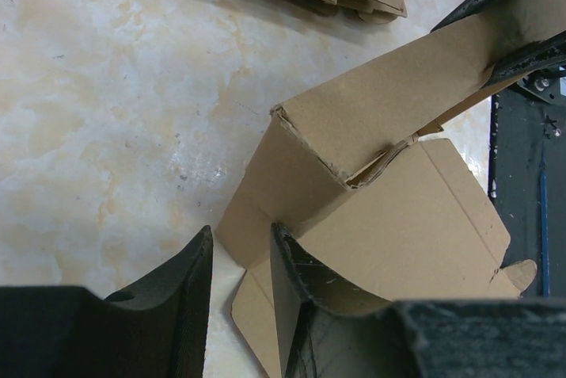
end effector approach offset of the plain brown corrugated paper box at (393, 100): 19 mm
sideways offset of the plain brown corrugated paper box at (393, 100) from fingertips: Right by 52 mm
